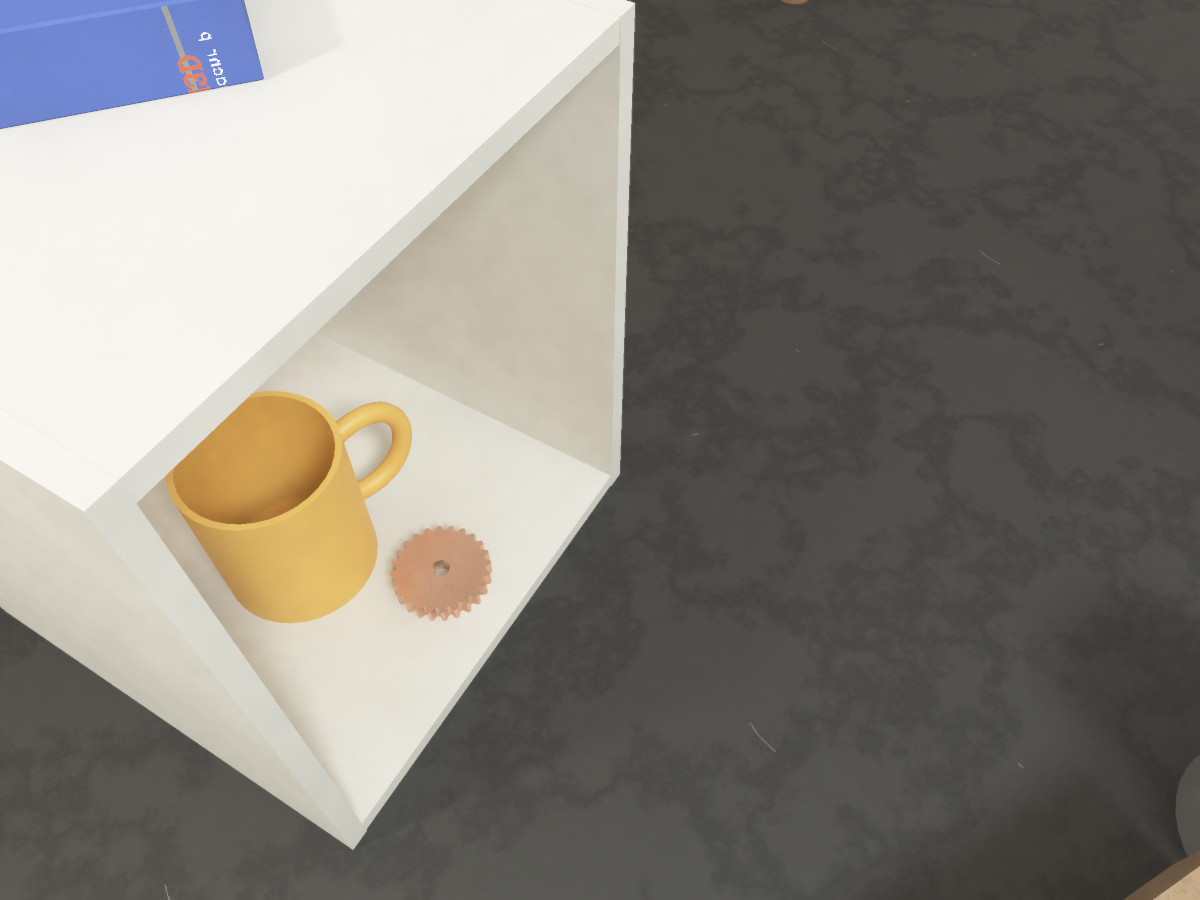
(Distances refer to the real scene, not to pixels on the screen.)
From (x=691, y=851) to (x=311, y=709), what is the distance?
182 mm

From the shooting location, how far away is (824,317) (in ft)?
1.974

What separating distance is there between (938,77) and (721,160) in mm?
208

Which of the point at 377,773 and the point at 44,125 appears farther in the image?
the point at 377,773

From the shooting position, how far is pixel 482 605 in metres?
0.472

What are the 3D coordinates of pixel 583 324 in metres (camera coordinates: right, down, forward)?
(-0.007, -0.057, 0.435)

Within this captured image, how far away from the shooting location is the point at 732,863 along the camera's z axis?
0.410m

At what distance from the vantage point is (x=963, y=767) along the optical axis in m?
0.434

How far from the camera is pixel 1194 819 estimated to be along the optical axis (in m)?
0.407

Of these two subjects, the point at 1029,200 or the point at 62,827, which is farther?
the point at 1029,200

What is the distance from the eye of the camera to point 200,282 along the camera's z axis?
0.777ft

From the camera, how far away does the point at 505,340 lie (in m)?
0.478

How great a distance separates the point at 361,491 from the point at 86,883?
20.4 cm

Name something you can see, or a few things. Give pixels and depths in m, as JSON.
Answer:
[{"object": "mug", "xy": [271, 481], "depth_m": 0.488}]

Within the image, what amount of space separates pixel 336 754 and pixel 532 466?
0.582 feet

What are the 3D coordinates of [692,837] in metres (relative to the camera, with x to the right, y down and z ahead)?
(0.040, 0.168, 0.416)

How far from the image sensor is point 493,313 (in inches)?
18.38
